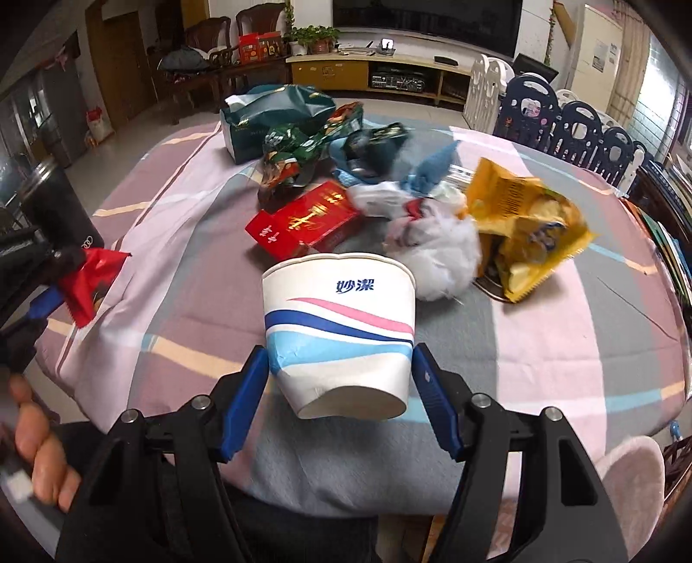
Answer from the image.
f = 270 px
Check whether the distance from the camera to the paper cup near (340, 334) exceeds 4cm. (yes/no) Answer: yes
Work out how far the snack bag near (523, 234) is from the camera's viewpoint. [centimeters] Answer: 17.8cm or so.
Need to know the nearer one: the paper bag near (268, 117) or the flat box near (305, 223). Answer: Looks like the flat box.
